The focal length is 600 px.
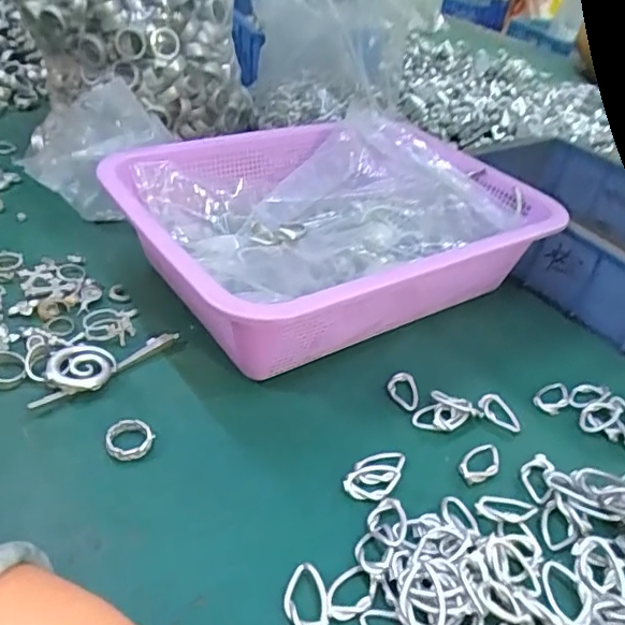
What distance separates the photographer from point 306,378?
393 mm

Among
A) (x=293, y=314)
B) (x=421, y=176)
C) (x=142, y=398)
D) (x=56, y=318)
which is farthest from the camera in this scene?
(x=421, y=176)

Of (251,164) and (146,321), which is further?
(251,164)

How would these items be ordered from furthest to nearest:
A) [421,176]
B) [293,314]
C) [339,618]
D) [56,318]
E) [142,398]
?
[421,176]
[56,318]
[142,398]
[293,314]
[339,618]

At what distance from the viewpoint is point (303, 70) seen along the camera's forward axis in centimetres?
61.7

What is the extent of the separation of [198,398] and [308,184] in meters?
0.22

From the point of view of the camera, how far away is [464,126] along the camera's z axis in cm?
73.5

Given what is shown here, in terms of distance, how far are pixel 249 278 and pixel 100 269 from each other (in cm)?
12.8

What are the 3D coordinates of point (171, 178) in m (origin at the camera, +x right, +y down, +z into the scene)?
(-0.104, -0.099, 0.442)

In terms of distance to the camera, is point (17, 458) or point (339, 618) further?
point (17, 458)

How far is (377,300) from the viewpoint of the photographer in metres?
0.36

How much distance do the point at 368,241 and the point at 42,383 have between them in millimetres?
238

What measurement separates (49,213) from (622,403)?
458 mm

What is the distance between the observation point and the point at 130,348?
0.39m

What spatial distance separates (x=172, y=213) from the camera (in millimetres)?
441

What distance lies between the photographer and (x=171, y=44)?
0.52m

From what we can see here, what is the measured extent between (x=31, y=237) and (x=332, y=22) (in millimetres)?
341

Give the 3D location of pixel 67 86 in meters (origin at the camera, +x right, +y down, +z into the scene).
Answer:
(-0.230, -0.212, 0.562)

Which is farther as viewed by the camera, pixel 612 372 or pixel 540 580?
pixel 612 372

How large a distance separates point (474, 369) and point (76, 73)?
428 millimetres

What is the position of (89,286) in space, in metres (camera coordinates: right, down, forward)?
(-0.161, -0.019, 0.432)

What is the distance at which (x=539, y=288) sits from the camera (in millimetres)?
497

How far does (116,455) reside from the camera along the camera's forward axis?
31.9cm
